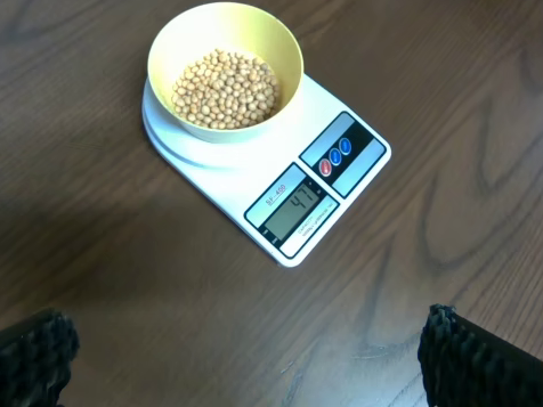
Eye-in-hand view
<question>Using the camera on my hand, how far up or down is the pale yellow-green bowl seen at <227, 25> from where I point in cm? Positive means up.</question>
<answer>6.9</answer>
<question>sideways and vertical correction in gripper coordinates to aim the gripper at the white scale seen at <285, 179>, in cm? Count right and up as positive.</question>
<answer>3.0, -5.1</answer>
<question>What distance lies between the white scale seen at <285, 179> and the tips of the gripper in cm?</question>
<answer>23.3</answer>
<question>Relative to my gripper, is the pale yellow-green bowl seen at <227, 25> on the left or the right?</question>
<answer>left</answer>
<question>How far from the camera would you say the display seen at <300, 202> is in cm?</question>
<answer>31.7</answer>
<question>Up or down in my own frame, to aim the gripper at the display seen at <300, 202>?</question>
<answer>down</answer>
